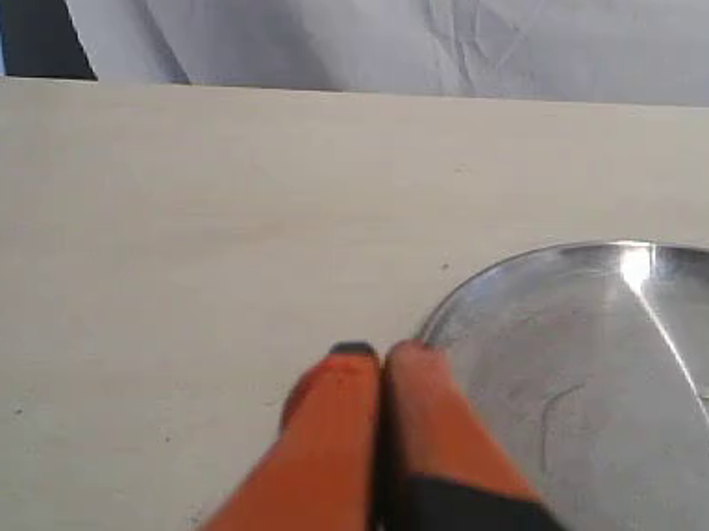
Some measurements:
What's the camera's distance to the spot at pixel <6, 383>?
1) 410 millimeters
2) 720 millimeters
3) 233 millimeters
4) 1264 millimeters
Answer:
1
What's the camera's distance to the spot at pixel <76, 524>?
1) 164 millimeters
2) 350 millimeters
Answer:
2
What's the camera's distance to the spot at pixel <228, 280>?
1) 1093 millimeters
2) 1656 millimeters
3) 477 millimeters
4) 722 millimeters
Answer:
3
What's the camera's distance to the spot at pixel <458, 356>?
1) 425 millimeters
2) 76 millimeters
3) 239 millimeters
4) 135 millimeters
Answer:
1
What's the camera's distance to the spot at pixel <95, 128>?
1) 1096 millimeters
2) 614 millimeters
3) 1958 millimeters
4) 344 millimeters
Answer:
2
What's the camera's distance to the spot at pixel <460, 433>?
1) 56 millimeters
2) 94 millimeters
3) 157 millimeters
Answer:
2
